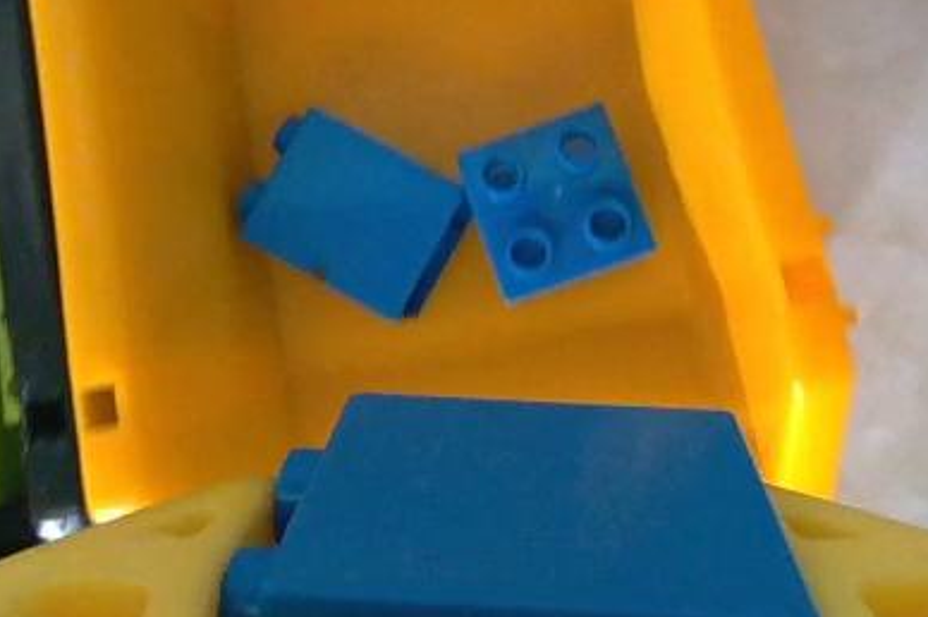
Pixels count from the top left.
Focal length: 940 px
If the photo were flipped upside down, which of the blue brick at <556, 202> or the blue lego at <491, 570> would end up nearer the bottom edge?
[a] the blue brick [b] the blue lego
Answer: [a] the blue brick
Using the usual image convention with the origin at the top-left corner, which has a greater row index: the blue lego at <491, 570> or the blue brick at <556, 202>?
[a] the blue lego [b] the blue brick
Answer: [a] the blue lego
